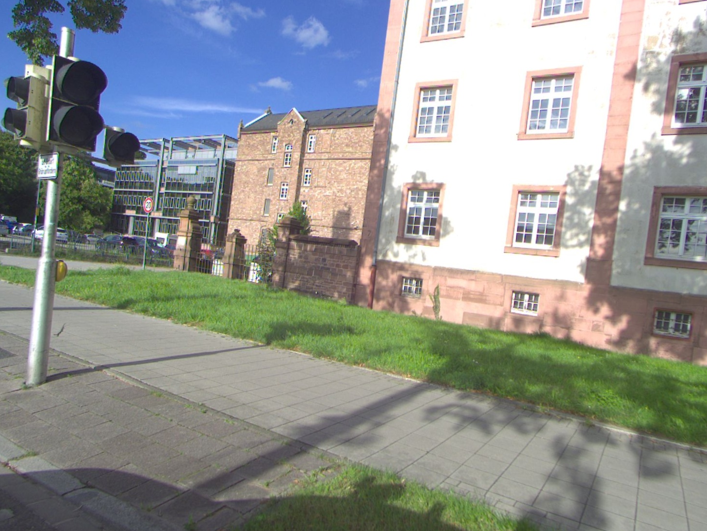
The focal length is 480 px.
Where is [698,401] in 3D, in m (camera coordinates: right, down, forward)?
(4.63, 1.74, 6.18)

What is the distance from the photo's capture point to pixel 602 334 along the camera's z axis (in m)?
12.8

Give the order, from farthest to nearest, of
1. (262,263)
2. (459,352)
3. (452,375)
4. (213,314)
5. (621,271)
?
(262,263)
(621,271)
(213,314)
(459,352)
(452,375)

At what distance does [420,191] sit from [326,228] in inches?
1598

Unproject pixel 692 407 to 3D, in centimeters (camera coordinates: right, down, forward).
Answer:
(409, 164, 556)

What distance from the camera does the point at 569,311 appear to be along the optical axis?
43.6ft

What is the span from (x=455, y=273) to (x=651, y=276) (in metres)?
5.43

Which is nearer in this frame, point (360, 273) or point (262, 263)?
point (360, 273)

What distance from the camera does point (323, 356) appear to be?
7.09m

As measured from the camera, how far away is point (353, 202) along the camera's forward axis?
179 ft

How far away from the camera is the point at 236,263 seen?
20.5 m

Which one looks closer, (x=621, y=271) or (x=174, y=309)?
(x=174, y=309)

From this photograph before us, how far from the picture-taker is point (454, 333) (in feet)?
32.8

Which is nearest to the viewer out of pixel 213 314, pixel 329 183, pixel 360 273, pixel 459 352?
pixel 459 352

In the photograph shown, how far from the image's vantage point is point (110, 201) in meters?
79.9

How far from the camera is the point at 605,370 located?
7.28 metres

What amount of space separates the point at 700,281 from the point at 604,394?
822 centimetres

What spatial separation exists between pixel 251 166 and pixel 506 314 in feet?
182

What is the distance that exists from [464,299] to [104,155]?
11.9 metres

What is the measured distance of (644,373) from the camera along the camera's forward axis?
7492 mm

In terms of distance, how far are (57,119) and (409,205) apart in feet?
42.5

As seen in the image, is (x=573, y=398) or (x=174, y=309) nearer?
(x=573, y=398)

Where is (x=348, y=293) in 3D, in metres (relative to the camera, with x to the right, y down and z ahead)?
(-0.16, 0.97, 17.07)
